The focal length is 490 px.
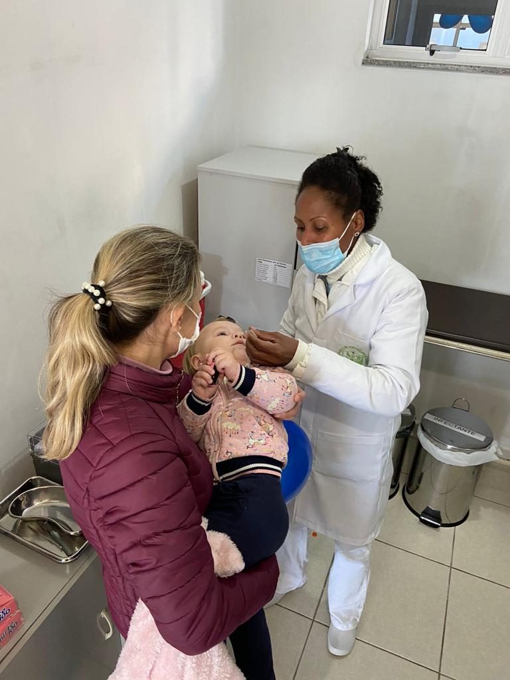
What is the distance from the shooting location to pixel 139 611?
1071mm

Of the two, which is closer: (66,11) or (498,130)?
(66,11)

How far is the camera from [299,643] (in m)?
1.92

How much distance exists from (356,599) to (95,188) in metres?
1.75

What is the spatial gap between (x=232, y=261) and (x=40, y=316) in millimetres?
920

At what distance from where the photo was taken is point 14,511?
1483 millimetres

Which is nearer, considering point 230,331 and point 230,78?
point 230,331

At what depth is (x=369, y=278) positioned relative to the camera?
146cm

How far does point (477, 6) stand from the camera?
6.83 ft

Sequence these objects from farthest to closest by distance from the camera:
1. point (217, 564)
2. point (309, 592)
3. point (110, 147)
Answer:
point (309, 592)
point (110, 147)
point (217, 564)

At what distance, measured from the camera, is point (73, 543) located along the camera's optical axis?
57.0 inches

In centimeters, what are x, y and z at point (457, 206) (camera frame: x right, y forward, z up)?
(94, 231, 62)

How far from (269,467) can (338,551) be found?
774mm

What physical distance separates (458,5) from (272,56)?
0.82 meters

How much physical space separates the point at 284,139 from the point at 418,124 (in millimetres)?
644

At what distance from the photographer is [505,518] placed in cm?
252

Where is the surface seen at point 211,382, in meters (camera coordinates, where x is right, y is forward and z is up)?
(-0.11, 1.25, -0.11)

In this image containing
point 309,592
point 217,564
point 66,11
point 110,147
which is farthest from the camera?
point 309,592

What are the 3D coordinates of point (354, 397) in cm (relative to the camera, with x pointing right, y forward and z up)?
(27, 136, -16)

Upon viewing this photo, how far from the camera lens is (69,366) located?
93cm

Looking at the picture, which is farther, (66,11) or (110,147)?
(110,147)

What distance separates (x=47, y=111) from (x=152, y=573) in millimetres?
1278

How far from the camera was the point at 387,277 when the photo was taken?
145 centimetres
